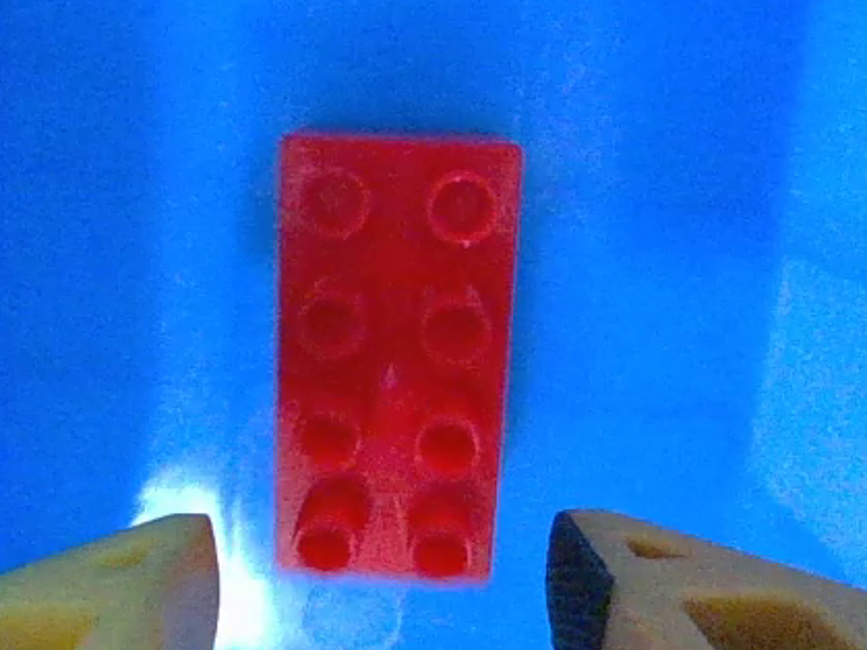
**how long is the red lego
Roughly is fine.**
63 millimetres

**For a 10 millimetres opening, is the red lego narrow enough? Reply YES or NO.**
NO

